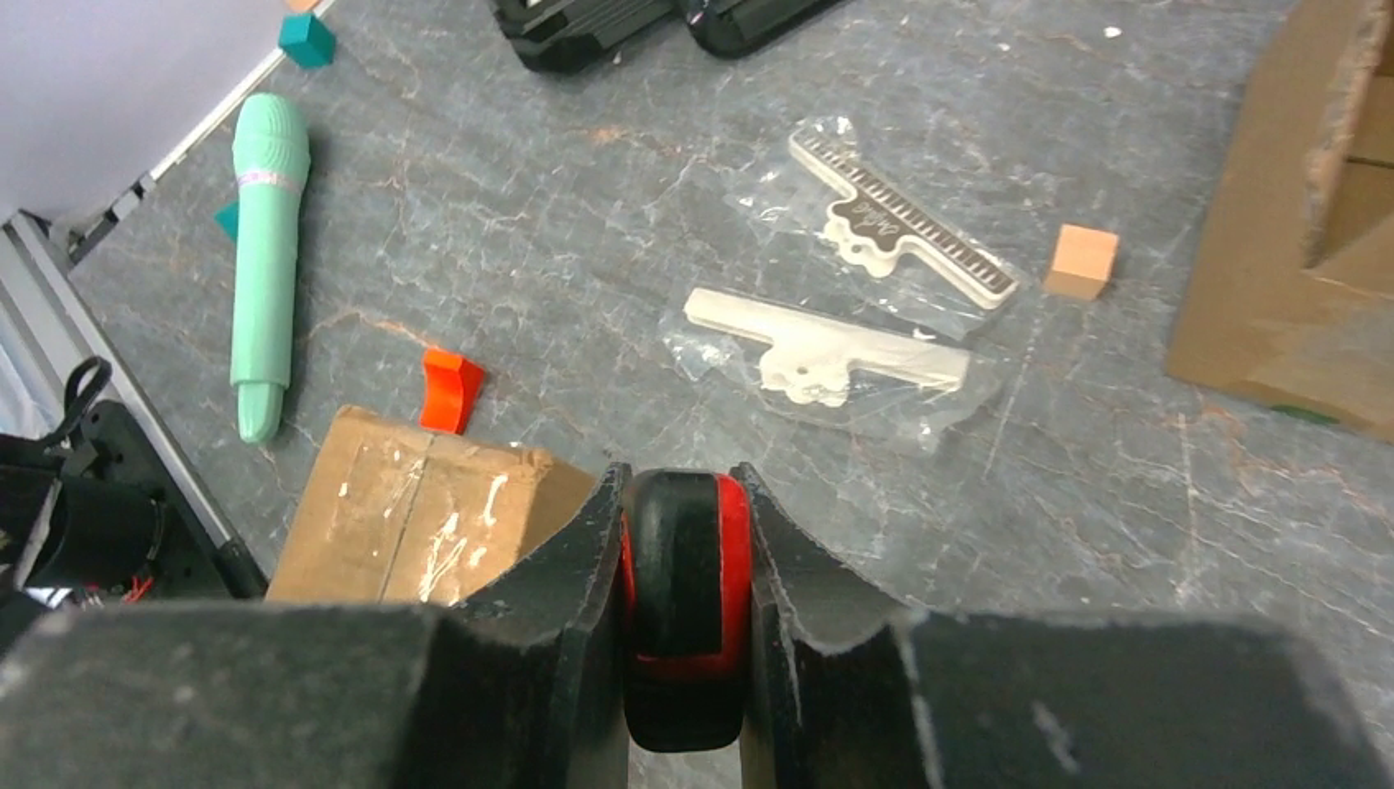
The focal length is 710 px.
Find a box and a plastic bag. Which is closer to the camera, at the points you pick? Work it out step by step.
Box: at (428, 505), depth ≈ 21.5 cm
Plastic bag: at (816, 193), depth ≈ 39.3 cm
Depths: 21.5 < 39.3
Closer: box
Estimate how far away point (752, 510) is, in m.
0.110
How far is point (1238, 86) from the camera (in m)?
0.360
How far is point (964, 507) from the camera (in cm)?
33.7
